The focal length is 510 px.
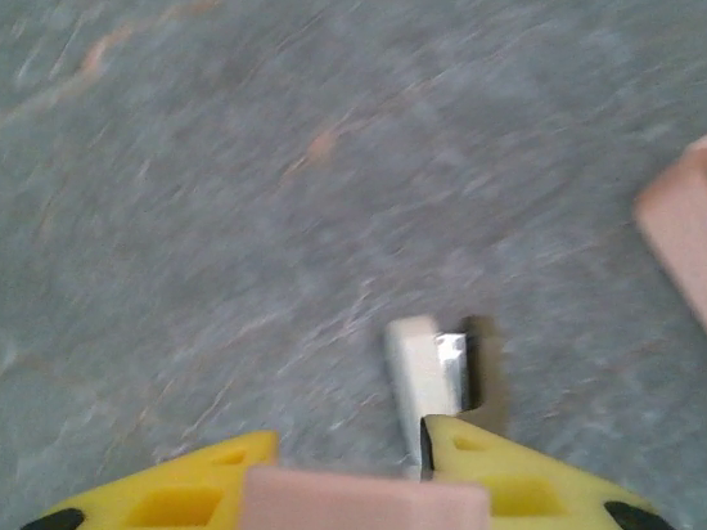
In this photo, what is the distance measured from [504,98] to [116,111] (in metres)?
0.202

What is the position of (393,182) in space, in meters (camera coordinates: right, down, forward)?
(0.020, -0.041, 0.248)

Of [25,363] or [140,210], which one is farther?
[140,210]

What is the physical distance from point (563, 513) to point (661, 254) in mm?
247

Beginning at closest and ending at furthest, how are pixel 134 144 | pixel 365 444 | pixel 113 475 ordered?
pixel 113 475 → pixel 365 444 → pixel 134 144

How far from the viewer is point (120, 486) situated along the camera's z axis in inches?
2.69

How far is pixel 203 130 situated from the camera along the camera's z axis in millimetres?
234

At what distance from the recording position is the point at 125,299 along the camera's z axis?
0.201 m

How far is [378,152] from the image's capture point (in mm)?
252

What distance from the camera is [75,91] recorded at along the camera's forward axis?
22.7 cm

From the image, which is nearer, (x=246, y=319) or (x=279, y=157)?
(x=246, y=319)

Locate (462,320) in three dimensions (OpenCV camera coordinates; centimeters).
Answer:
(4.9, 2.5, 23.1)

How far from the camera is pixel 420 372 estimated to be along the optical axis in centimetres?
19.4

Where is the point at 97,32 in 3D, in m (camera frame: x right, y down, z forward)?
(-0.124, -0.112, 0.240)

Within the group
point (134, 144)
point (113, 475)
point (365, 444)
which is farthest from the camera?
point (134, 144)

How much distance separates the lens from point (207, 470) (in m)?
0.073

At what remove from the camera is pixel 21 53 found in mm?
227

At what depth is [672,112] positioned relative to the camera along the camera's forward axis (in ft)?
1.015

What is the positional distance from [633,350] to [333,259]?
0.152 meters

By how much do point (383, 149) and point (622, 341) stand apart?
150 mm

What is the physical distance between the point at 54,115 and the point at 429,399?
202 millimetres

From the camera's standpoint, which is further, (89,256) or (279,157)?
(279,157)

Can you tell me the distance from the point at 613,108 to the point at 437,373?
0.210m
